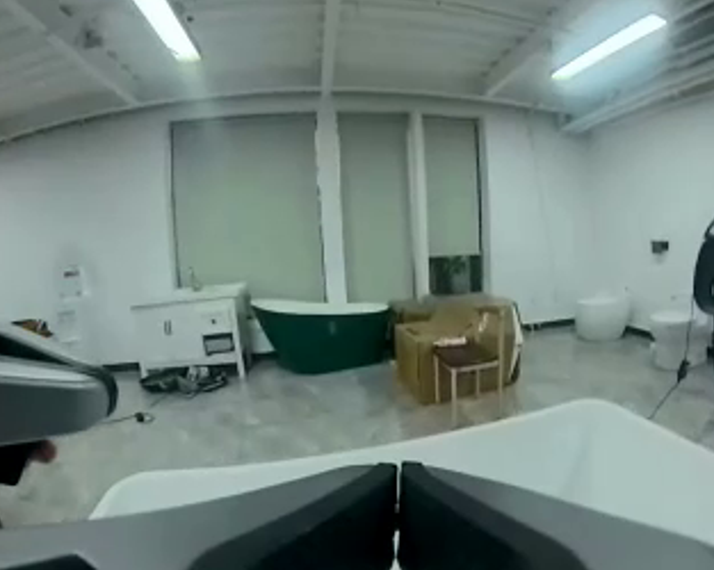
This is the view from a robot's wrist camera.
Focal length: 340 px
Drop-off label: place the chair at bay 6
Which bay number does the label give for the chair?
The label says the chair should go to bay 6.

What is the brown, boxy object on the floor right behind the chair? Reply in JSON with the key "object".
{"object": "cardboard box"}

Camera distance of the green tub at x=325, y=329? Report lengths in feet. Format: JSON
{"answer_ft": 9.9}

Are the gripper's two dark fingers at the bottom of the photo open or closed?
Closed or nearly closed

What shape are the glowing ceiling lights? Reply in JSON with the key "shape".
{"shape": "long and straight, like a bar"}

